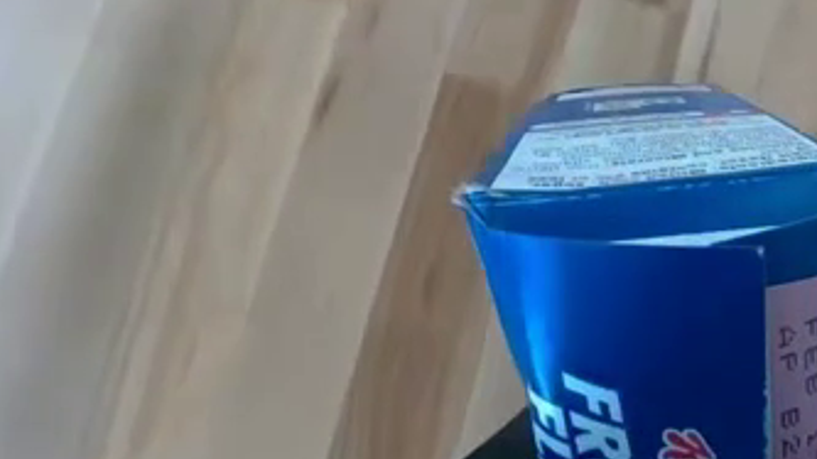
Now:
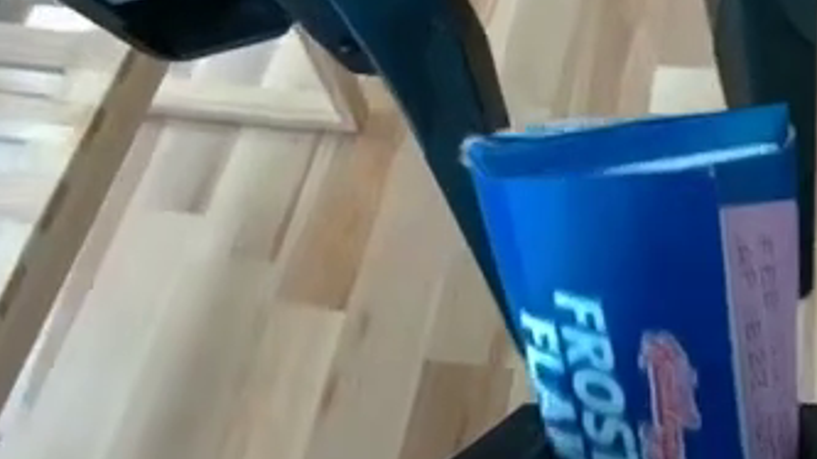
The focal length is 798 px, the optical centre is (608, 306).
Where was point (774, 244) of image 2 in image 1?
moved
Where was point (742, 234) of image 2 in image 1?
moved
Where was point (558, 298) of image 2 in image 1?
moved
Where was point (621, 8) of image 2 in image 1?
out of view
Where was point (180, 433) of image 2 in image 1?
[143, 126]
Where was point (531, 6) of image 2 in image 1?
out of view
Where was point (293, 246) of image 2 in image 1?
out of view
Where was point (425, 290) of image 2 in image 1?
out of view
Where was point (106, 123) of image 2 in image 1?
out of view
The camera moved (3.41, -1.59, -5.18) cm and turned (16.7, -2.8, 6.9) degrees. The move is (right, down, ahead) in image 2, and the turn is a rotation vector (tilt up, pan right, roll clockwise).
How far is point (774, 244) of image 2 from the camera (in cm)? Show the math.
In image 1: it moved, so can't triangulate
Depth: about 8.3 cm
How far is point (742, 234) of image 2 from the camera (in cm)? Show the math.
In image 1: it moved, so can't triangulate
Depth: about 8.1 cm
